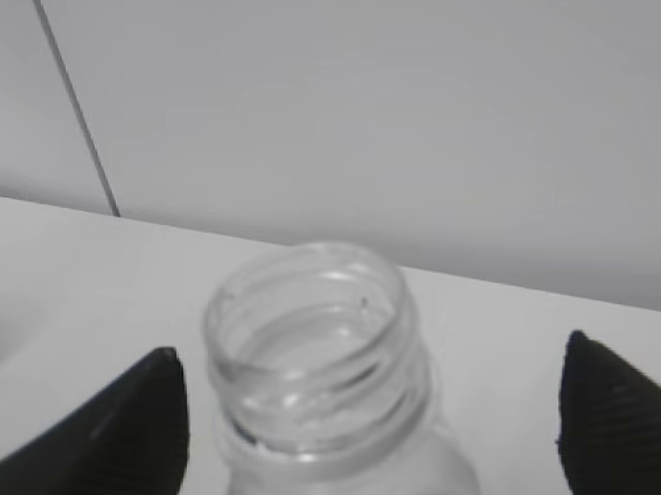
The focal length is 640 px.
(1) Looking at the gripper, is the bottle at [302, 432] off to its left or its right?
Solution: Left, I think.
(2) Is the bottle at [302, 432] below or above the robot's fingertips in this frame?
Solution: In the frame, the bottle at [302, 432] is below the robot's fingertips.
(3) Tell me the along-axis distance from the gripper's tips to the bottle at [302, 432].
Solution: Approx. 0.134 metres.
